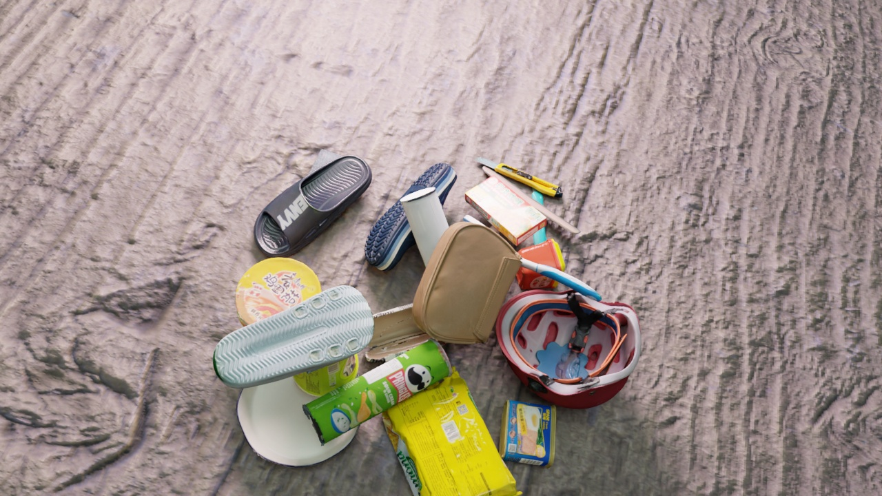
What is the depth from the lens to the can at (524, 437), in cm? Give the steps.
Edges: (527, 403), (527, 464)
Actual size across the view ≈ 10.3 cm
Size in the image = 464 − 403 = 61 px
Focal length ≈ 630 px
Depth = focal length × actual size / size in the image = 630 × 10.3 / 61 = 106.4 cm
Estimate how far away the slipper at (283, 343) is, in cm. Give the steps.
Edges: (218, 376), (370, 308)
Actual size across the view ≈ 23.8 cm
Size in the image = √((370 − 218)² + (376 − 308)²) = 167 px
Depth = focal length × actual size / size in the image = 630 × 23.8 / 167 = 89.8 cm
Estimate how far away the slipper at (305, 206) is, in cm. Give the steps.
Edges: (259, 249), (366, 163)
Actual size across the view ≈ 25.9 cm
Size in the image = √((366 − 259)² + (249 − 163)²) = 137 px
Depth = focal length × actual size / size in the image = 630 × 25.9 / 137 = 119.1 cm
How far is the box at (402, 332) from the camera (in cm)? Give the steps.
Edges: (366, 358), (423, 331)
Actual size across the view ≈ 11.1 cm
Size in the image = √((423 − 366)² + (358 − 331)²) = 63 px
Depth = focal length × actual size / size in the image = 630 × 11.1 / 63 = 111.0 cm
